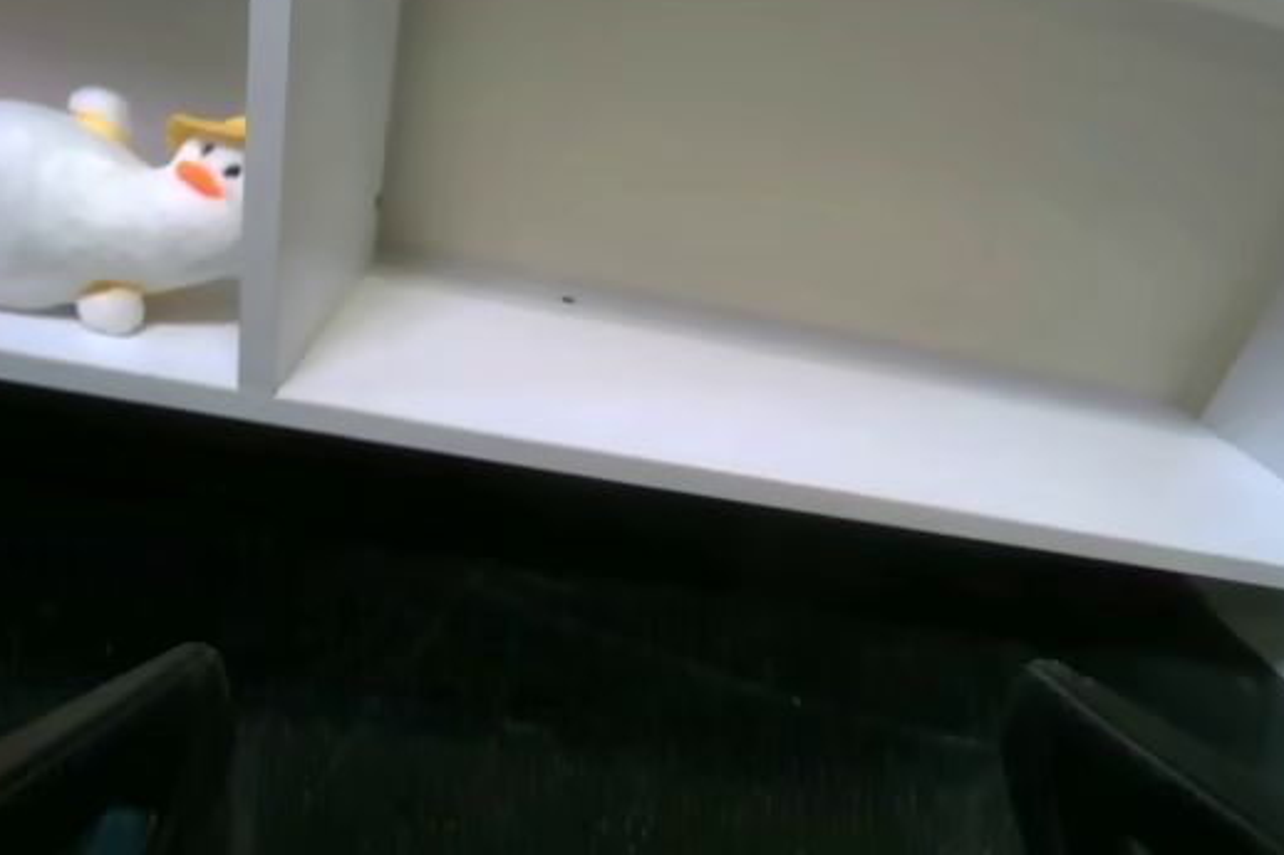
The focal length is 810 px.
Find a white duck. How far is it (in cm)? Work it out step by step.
Pixel: (58, 224)
Opposite edges: (17, 308), (60, 112)
Size in pixels = √((60 − 17)² + (308 − 112)²) = 201 px
True size ≈ 7.4 cm
Distance from the camera = focal length × true size ÷ size in pixels = 810 × 7.4 ÷ 201 = 29.8 cm
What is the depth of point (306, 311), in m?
0.318
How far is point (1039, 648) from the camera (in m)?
0.412
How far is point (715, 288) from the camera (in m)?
0.497
